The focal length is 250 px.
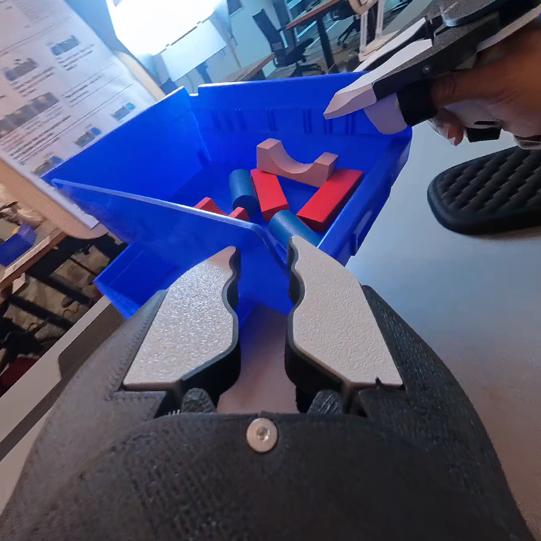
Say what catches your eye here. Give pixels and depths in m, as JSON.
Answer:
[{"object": "pale natural-wood arch block", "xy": [295, 162], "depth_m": 0.295}]

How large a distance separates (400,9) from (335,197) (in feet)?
18.272

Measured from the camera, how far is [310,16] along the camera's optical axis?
2.581m

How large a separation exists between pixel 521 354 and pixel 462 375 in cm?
4.7

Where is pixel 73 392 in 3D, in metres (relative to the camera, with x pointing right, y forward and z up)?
(-0.047, 0.060, -0.029)

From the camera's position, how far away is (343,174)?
0.254 m

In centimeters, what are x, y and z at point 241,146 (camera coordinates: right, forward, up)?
(-4.0, 33.5, 16.8)

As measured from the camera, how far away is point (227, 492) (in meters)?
0.044

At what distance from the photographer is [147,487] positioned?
4.4cm

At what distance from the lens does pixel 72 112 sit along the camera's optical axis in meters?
0.440

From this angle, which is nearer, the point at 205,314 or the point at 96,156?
the point at 205,314

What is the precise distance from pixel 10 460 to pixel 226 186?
562 millimetres

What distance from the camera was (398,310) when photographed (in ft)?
0.934

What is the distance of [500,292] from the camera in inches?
9.93

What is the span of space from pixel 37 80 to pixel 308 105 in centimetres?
49.3

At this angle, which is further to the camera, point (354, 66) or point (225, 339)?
point (354, 66)

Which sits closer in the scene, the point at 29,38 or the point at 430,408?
the point at 430,408

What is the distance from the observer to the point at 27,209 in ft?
5.680
